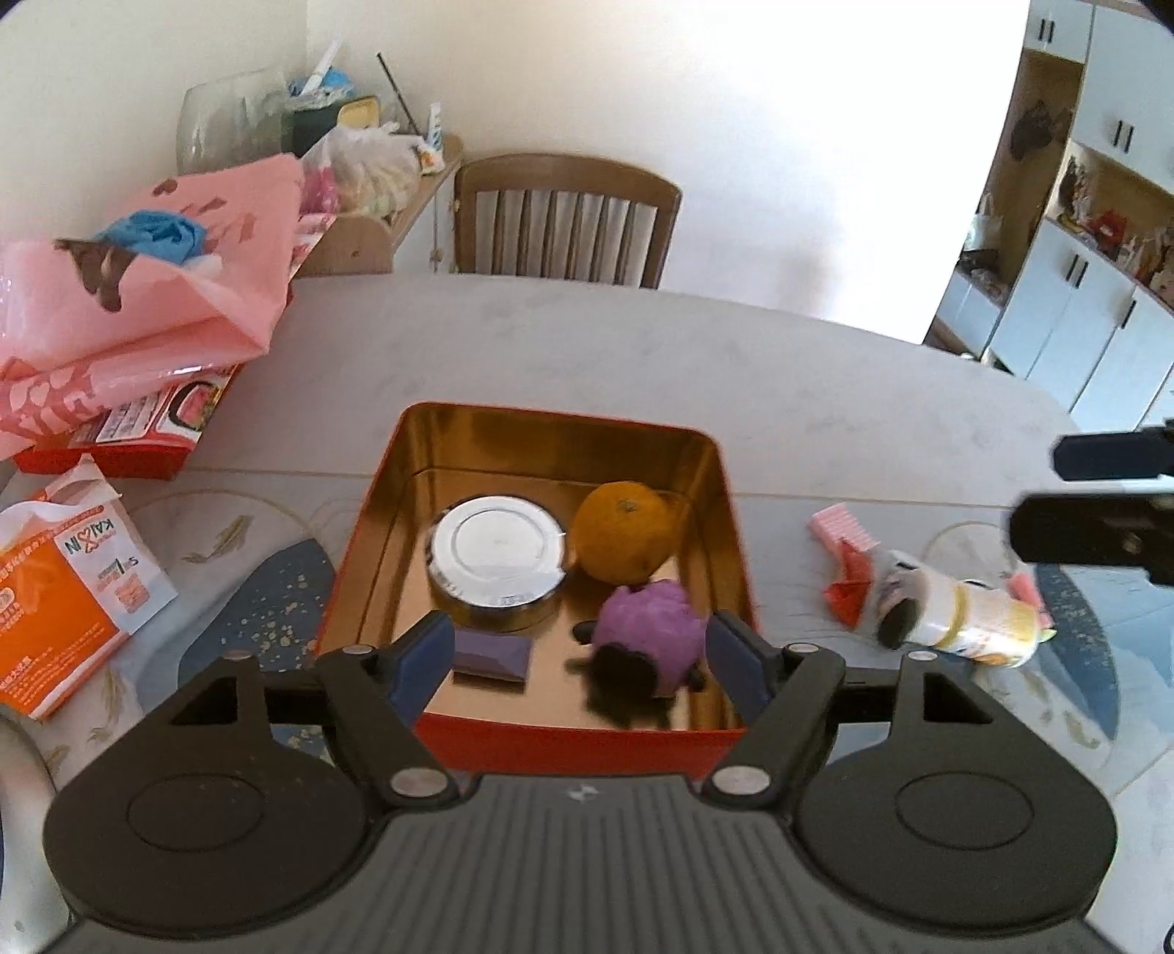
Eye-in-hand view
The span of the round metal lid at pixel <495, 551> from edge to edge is 68 millimetres.
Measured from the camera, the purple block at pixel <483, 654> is 241 millimetres away.
